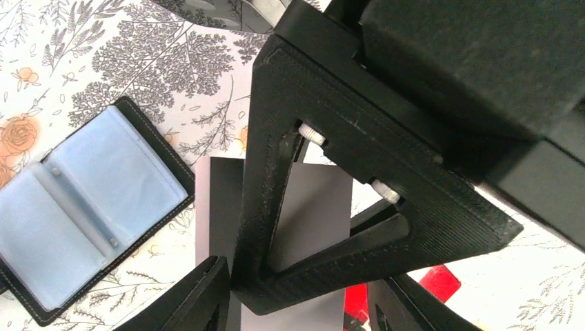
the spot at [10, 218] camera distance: 8.7 inches.
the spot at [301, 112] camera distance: 2.6 inches.
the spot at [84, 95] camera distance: 9.6 inches.
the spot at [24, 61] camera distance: 9.7 inches.
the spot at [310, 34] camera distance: 2.4 inches.
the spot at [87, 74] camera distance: 9.7 inches.
